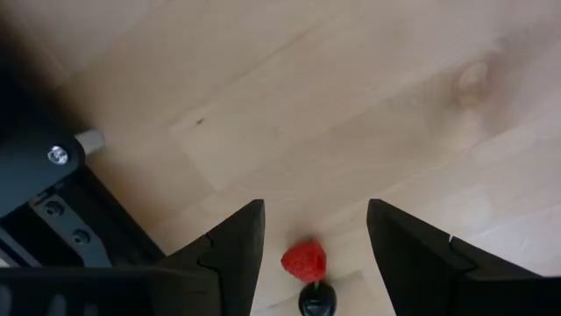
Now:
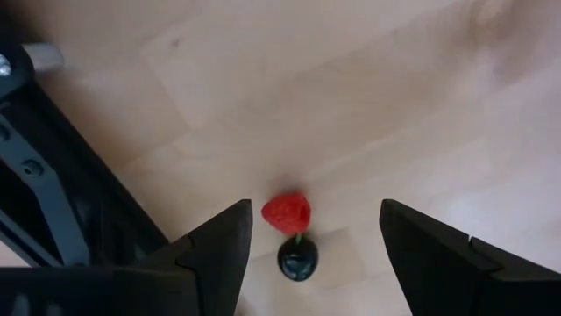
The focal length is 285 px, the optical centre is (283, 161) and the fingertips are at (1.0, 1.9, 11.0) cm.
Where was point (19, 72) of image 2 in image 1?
[74, 159]
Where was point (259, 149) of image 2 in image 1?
[275, 205]
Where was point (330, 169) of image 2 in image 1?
[340, 219]
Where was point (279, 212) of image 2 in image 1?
[297, 261]
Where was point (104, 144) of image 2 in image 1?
[139, 209]
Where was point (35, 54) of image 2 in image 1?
[84, 141]
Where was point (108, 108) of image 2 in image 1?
[142, 178]
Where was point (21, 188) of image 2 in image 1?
[71, 255]
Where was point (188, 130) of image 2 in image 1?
[212, 191]
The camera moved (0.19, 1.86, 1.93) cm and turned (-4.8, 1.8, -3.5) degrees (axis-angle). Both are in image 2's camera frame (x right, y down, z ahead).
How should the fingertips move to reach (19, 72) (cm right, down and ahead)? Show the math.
In image 1: (74, 159)
Lens distortion: small
Without the rotation = (74, 159) rotated by (4.8, -1.8, 3.5) degrees = (60, 121)
Parallax in y = 121 - 72 = 49 px
Pixels from centre = 121 - 161 = -40 px
Depth = (focal length * move down - pixels from centre * move ahead) / parallax = (285 * 1.86 - (-40) * 1.93) / 49 = (530.1 - (-77.2)) / 49 = 607.3 / 49 = 12.4 cm
Right of the camera = (x - centre x) * depth / focal length = (19 - 283) * 12.4 / 285 = -11.5 cm
Down from the camera = (y - centre y) * depth / focal length = (72 - 161) * 12.4 / 285 = -3.9 cm
Offset = (right, down, depth) - fingertips = (-11.5, -3.9, 12.4) - (1.0, 1.9, 11.0) = (-12.5, -5.8, 1.4) cm
If I closed now, would that point be between the fingertips? no
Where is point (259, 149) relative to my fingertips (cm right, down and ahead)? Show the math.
In image 1: (275, 205)
Lens distortion: small
Without the rotation = (275, 205) rotated by (4.8, -1.8, 3.5) degrees = (264, 180)
Parallax in y = 180 - 149 = 31 px
Pixels from centre = 180 - 161 = 19 px
Depth = (focal length * move down - pixels from centre * move ahead) / parallax = (285 * 1.86 - 19 * 1.93) / 31 = (530.1 - 36.67) / 31 = 493.43 / 31 = 15.9 cm
Right of the camera = (x - centre x) * depth / focal length = (259 - 283) * 15.9 / 285 = -1.3 cm
Down from the camera = (y - centre y) * depth / focal length = (149 - 161) * 15.9 / 285 = -0.7 cm
Offset = (right, down, depth) - fingertips = (-1.3, -0.7, 15.9) - (1.0, 1.9, 11.0) = (-2.3, -2.6, 4.9) cm
If I closed now, would that point be between the fingertips? no
